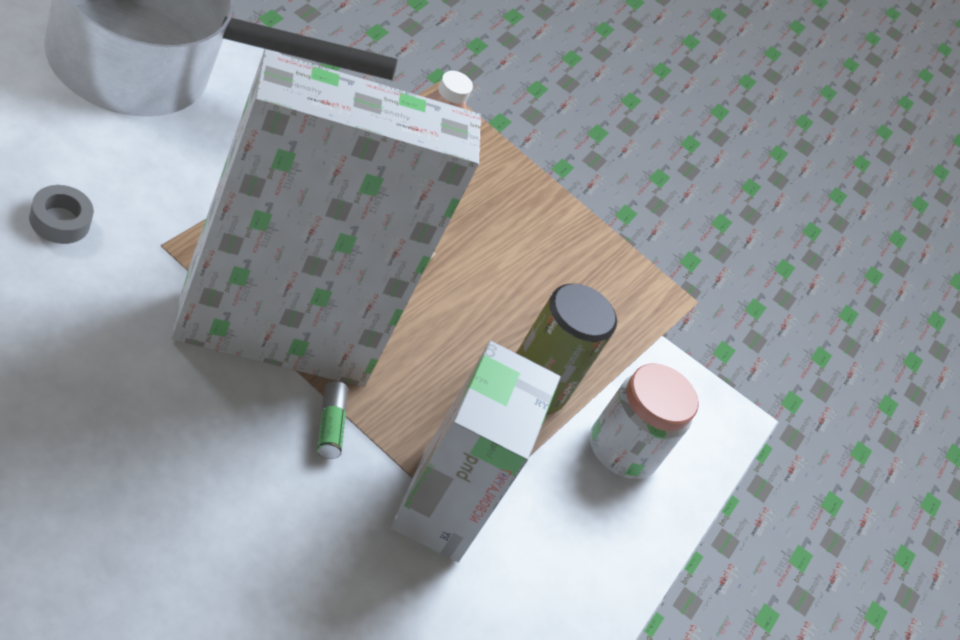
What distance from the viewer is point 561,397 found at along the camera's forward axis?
4.811 feet

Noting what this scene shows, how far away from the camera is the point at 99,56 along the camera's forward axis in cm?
148.7

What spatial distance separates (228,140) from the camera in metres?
1.567

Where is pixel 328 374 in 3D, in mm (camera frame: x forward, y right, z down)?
(1417, -136, 49)

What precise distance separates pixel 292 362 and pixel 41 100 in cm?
36.9

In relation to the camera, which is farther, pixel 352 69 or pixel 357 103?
pixel 352 69

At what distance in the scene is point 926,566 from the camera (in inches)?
108.11

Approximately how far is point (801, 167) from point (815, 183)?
1.86 inches

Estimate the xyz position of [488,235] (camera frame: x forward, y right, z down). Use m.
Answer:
(1.612, 0.009, -0.086)

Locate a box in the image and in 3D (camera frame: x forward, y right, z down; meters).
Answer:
(476, 452), at (1.245, -0.003, 0.104)

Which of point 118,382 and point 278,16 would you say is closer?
point 118,382

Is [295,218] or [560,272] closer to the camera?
[295,218]

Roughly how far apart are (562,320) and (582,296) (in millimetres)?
40

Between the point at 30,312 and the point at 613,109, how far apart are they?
2.039 m

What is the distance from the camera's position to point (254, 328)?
1372mm

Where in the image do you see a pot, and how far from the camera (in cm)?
(168,69), 150.4 cm

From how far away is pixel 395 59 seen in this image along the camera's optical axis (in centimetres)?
153.8

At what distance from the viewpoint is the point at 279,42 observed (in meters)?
1.533

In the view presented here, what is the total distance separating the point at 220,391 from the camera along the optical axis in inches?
54.06
